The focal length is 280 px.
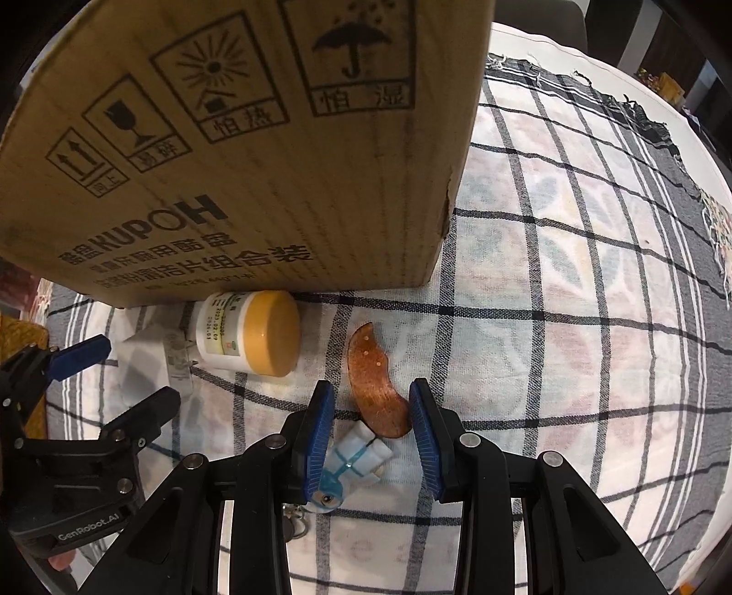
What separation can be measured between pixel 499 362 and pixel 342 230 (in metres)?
0.103

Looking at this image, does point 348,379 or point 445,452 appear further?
point 348,379

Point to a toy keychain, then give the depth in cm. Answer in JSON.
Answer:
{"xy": [352, 462], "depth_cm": 11.3}

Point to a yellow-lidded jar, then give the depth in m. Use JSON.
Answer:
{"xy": [250, 339], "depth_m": 0.107}

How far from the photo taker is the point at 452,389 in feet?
0.433

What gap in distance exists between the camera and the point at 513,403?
126 mm

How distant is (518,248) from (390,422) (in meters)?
0.118

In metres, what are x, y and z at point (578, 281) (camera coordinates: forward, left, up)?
(0.136, -0.126, 0.020)

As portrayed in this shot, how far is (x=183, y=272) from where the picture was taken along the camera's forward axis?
4.04 inches

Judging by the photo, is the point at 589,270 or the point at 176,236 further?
the point at 589,270

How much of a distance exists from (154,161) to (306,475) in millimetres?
85

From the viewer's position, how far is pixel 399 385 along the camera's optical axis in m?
0.135

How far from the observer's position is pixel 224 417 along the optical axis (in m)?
0.139

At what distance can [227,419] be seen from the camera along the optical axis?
0.455 feet

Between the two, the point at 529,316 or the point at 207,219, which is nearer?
the point at 207,219

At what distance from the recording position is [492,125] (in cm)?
16.8

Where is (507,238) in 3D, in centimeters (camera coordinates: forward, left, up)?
(14.6, -8.0, 4.5)

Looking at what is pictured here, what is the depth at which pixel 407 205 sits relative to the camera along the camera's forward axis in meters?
0.068

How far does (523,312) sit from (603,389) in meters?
0.074

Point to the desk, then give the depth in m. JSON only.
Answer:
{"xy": [572, 284], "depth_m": 0.136}
